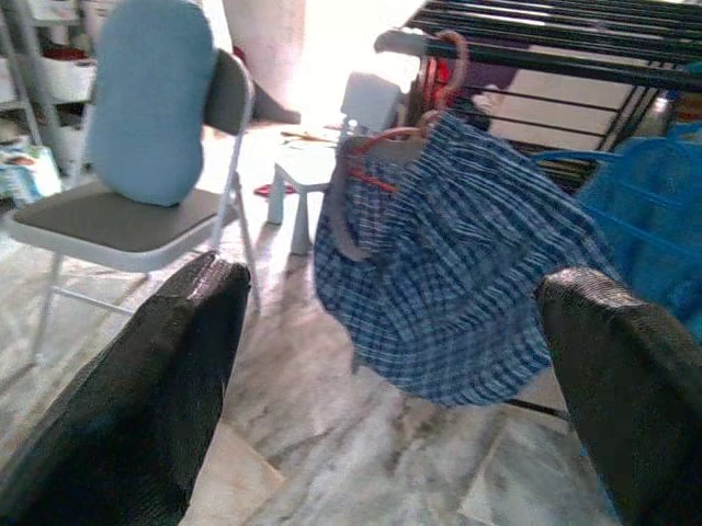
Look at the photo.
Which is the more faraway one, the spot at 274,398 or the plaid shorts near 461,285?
spot at 274,398
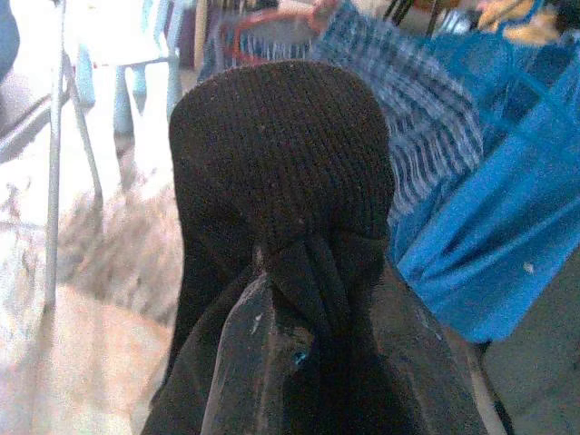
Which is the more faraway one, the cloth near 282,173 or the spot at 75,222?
spot at 75,222
